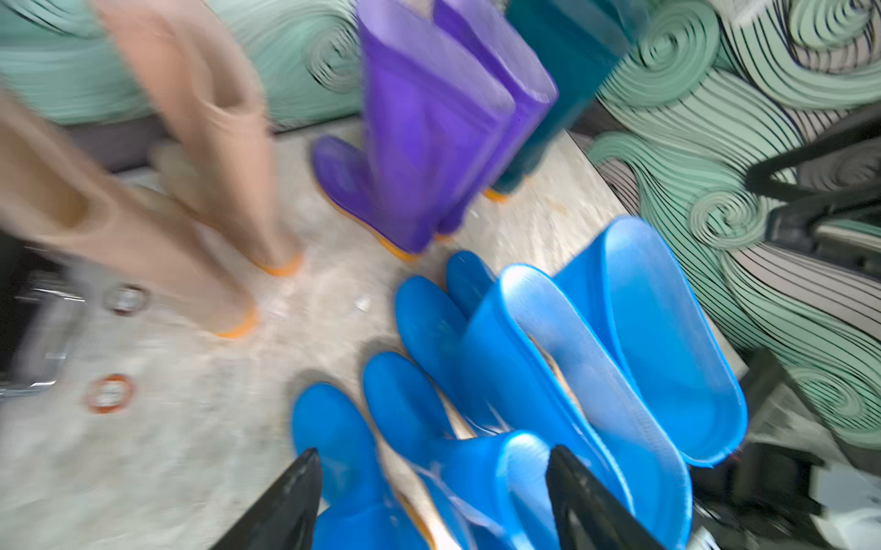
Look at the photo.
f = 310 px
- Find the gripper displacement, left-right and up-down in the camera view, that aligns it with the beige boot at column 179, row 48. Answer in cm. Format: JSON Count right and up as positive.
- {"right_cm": -18.4, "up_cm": 12.8}
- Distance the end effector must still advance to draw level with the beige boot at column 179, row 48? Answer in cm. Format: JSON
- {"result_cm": 20.8}
